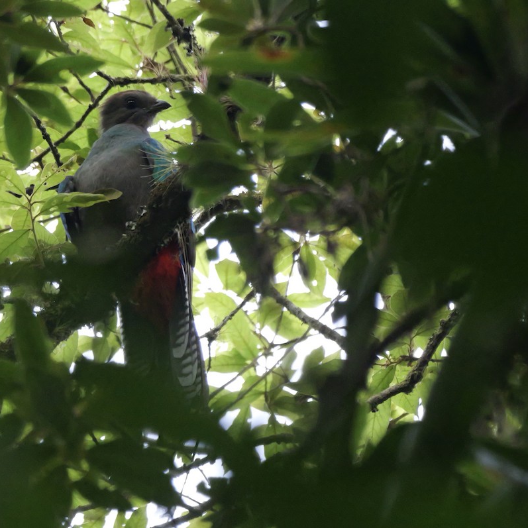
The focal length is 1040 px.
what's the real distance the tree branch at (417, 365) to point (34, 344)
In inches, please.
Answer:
20.6
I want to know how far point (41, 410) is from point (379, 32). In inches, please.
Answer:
11.8
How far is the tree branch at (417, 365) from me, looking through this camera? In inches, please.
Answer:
42.0
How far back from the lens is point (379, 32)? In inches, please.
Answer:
21.2
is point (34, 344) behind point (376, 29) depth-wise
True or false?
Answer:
true
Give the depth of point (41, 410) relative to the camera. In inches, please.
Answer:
25.0
